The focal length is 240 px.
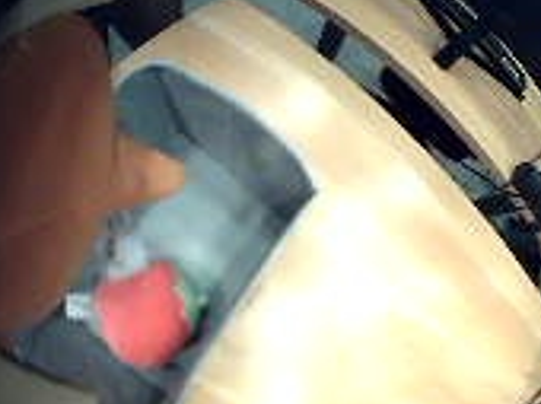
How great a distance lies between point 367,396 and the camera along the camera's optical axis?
296 mm

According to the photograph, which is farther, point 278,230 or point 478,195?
point 478,195

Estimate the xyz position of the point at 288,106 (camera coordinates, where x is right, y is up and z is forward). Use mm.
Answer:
(22, 162, 403)

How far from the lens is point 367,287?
33.9 centimetres

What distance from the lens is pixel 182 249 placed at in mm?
332

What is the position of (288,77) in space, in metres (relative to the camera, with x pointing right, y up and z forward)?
(0.019, 0.224, 0.416)

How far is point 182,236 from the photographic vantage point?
13.28 inches

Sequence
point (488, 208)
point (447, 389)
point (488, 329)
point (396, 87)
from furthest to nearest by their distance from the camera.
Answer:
point (488, 208) > point (396, 87) > point (488, 329) > point (447, 389)

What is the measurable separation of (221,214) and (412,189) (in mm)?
324

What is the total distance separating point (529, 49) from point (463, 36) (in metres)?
0.16

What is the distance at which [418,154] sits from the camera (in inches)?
15.47

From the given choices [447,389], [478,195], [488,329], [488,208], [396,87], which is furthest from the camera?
[478,195]

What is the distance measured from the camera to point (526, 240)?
90.2 centimetres

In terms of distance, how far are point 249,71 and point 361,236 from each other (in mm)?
349

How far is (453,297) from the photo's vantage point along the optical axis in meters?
0.33

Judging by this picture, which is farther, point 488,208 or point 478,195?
point 478,195

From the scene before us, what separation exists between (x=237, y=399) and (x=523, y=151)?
77.9 centimetres

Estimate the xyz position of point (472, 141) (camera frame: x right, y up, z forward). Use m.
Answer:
(0.379, 0.133, 0.346)

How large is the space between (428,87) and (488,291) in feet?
1.48

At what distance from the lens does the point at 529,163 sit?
0.29 m

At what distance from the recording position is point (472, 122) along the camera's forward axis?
349 millimetres

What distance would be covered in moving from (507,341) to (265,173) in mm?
640
